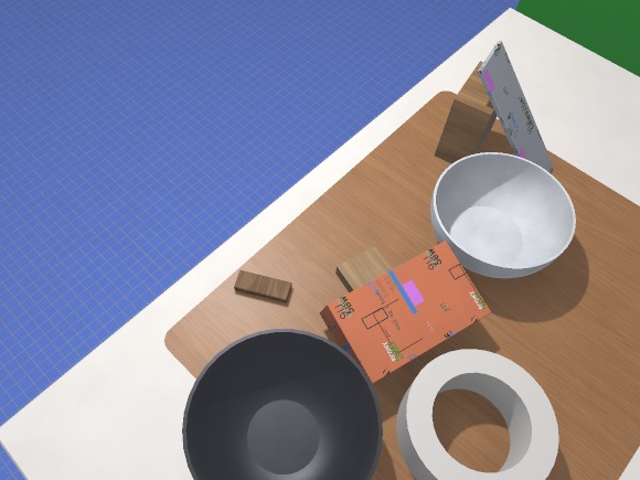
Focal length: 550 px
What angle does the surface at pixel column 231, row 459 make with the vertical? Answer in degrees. about 51°
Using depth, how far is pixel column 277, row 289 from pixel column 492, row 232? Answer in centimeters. about 23 cm
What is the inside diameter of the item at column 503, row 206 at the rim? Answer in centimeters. about 13 cm
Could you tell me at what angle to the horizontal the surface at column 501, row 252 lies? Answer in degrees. about 0°
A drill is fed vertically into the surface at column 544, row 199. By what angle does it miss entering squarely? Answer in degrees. about 71°
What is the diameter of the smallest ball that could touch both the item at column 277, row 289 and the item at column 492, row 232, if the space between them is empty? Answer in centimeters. about 14 cm
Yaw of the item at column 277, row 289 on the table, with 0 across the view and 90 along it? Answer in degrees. about 14°
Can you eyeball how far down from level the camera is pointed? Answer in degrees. about 59°
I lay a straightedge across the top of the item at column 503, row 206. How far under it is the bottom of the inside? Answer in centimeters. about 5 cm
